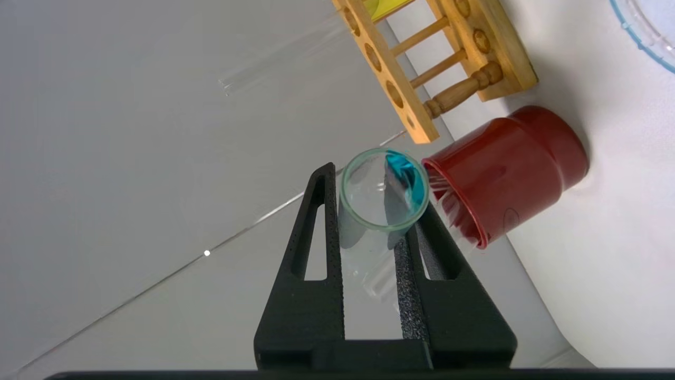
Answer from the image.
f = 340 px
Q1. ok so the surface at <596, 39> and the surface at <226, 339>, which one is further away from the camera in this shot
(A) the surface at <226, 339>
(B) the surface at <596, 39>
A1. (A) the surface at <226, 339>

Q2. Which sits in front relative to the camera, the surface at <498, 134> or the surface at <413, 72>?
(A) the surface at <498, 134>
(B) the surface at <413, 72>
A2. (A) the surface at <498, 134>

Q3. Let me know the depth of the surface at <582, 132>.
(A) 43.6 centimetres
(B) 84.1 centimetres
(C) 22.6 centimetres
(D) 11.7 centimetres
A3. (C) 22.6 centimetres

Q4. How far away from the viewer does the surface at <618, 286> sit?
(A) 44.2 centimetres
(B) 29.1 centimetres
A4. (B) 29.1 centimetres

